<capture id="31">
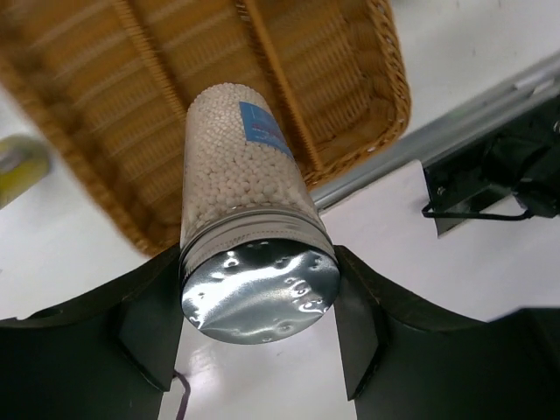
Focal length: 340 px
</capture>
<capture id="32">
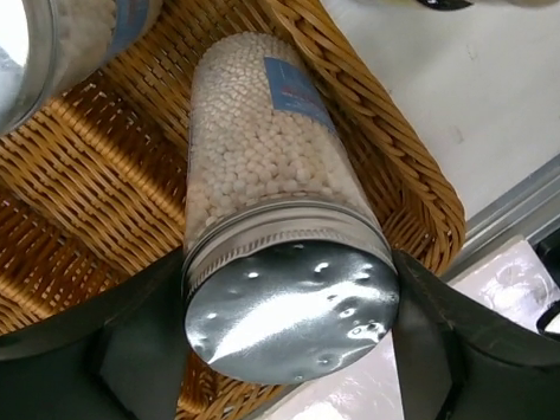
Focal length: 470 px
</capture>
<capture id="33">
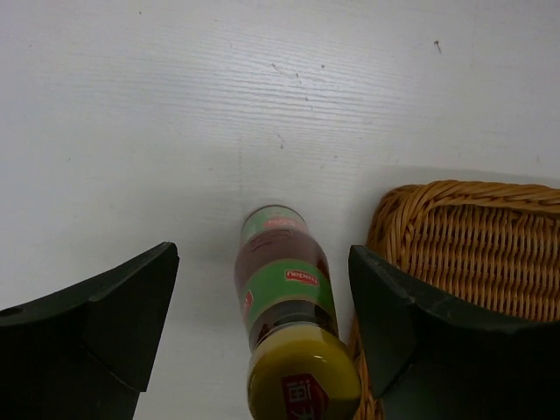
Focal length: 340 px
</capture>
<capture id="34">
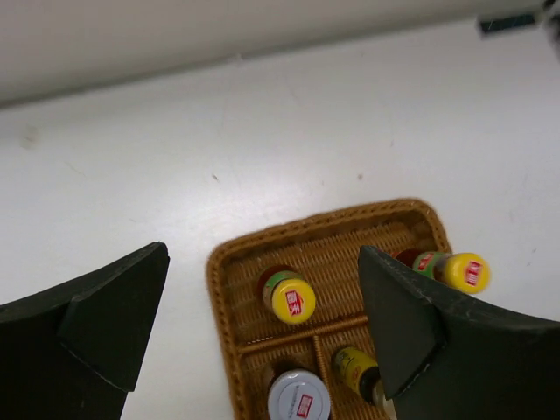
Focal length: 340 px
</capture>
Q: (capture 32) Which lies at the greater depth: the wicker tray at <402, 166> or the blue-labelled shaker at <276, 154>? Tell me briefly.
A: The more distant is the wicker tray.
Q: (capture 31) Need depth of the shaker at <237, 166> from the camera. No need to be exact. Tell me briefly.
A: 14 centimeters or so.
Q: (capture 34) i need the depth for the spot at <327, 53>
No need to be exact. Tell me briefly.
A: The camera is 53 centimeters from the spot at <327, 53>.
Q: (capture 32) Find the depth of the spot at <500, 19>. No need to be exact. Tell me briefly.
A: Depth: 24 centimeters.
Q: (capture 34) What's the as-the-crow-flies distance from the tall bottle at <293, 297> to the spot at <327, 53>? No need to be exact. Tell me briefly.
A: ~42 centimeters
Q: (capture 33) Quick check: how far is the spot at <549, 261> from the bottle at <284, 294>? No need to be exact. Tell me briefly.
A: That's roughly 28 centimeters.
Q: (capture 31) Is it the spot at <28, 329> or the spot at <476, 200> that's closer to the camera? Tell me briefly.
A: I'd say the spot at <28, 329>.
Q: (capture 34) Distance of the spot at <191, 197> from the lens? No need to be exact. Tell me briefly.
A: Depth: 47 centimeters.
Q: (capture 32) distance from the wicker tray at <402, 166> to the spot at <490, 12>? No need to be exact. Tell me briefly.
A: Best guess: 11 centimeters.
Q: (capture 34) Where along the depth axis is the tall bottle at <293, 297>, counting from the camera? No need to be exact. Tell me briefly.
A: 26 centimeters.
